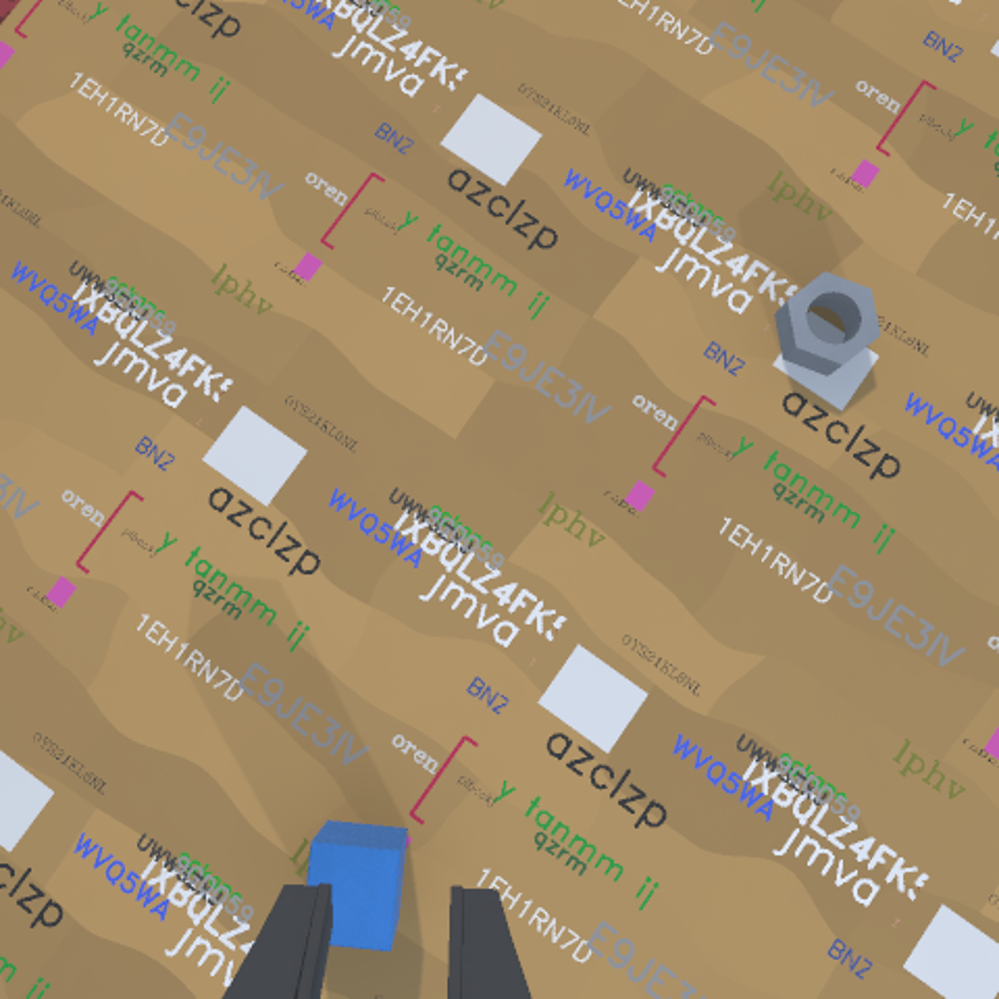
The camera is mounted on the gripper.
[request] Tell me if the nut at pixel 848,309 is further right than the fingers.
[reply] yep
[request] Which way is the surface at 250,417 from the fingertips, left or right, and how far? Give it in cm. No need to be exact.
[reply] left 8 cm
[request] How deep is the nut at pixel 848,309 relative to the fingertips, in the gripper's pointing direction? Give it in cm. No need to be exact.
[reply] 31 cm
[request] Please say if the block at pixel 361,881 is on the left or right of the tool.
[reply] left
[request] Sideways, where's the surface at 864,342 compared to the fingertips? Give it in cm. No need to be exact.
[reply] right 16 cm
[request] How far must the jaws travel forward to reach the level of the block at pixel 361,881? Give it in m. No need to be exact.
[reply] 0.18 m
